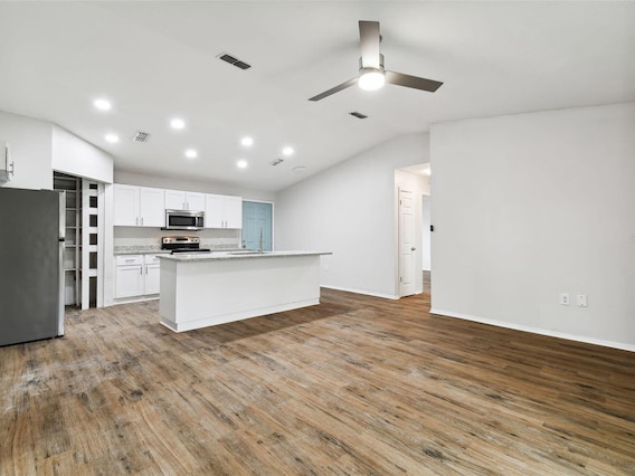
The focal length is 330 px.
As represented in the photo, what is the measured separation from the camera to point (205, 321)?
4185 millimetres

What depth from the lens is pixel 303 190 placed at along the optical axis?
26.1 ft

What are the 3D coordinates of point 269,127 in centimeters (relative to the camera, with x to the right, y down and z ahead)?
(-74, -169, 501)

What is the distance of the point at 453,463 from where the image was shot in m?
1.71

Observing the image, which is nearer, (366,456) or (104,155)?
(366,456)

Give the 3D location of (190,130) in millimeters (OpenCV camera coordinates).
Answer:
(-1881, -1594, 4795)

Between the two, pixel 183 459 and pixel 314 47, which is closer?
pixel 183 459

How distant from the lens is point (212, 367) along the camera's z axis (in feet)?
9.60

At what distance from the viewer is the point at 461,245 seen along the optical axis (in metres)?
4.68

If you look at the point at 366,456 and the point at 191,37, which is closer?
the point at 366,456

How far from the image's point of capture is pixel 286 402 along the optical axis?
7.58ft

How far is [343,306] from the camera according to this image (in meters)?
5.43

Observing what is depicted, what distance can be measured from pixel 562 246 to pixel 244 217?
21.0 feet

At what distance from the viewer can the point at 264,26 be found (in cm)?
273

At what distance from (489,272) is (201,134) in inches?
181

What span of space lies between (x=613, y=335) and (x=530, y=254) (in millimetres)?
1144

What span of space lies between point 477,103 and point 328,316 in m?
3.41

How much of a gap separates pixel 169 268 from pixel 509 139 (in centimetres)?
467

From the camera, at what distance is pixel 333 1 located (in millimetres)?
2444

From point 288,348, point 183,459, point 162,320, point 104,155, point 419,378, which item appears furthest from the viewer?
point 104,155

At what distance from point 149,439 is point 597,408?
9.59 feet

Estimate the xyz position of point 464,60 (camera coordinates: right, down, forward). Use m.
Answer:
(1.39, -1.68, 3.12)

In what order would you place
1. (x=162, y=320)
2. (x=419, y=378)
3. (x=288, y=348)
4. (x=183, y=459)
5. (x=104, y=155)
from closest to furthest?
(x=183, y=459) < (x=419, y=378) < (x=288, y=348) < (x=162, y=320) < (x=104, y=155)
